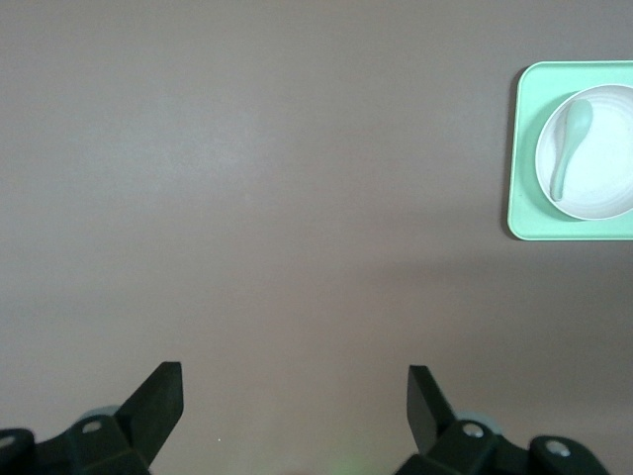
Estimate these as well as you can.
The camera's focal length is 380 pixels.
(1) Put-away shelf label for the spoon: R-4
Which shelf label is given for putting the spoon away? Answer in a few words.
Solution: Shelf R-4
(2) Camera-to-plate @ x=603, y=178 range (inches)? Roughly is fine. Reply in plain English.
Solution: Depth: 23 inches.
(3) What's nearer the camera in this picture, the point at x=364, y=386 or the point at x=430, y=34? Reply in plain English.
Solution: The point at x=430, y=34 is nearer.
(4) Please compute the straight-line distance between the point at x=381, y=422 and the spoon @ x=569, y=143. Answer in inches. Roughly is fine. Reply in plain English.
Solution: Around 21 inches, point to point.
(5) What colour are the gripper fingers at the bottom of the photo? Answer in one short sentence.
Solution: The gripper fingers are black.
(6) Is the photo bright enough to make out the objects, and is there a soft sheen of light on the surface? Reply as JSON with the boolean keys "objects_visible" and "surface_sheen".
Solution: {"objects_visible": true, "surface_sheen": true}
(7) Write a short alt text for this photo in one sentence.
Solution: A bowl with a spoon in it sits on a tray at the right of a plain surface, with two dark gripper fingers at the bottom.
